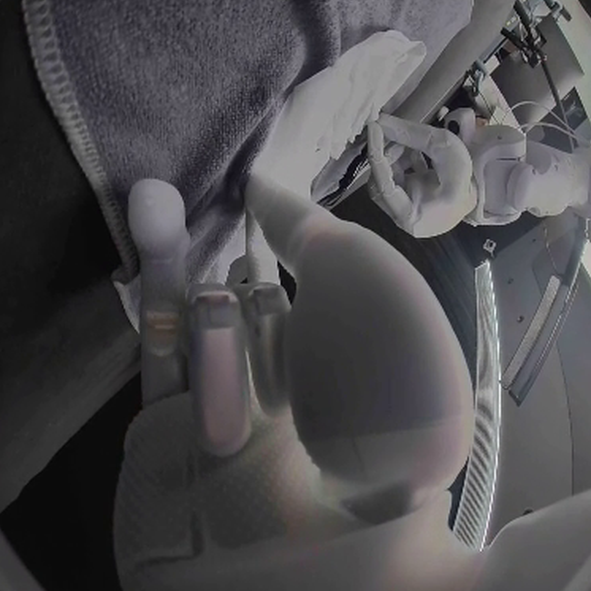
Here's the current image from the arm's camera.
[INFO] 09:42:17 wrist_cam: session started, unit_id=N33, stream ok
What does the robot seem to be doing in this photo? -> It seems to be handling or reaching for a cloth with its hand.
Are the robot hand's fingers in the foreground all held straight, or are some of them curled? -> Some of the fingers are curled in toward the palm, while at least one is extended.
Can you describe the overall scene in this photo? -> A pale robot hand fills the foreground, reaching toward a greyish-purple cloth with a stitched edge. A white, crumpled-looking item lies by the cloth, and more pale robotic parts are visible at the upper right. The picture is mostly grey and looks tilted on its side.
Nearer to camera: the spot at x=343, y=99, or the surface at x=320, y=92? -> The surface at x=320, y=92 is the nearer one.
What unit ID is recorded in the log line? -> N33
